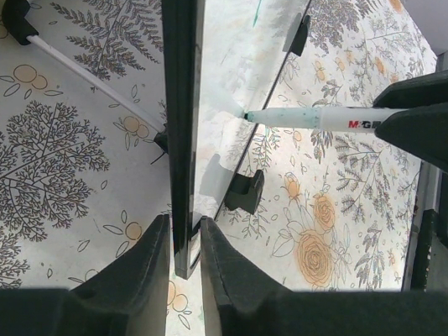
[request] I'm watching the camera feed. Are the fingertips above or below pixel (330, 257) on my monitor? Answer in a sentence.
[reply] The fingertips appear above pixel (330, 257) in the image.
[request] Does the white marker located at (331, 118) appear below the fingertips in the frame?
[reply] No.
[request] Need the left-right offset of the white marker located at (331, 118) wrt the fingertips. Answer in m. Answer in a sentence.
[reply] The sideways correction needed to align the end effector with the white marker located at (331, 118) is 0.058 m right.
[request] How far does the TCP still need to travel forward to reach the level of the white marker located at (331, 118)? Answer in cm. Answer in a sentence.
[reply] The axial distance from the jaws to the white marker located at (331, 118) is 2.8 cm.
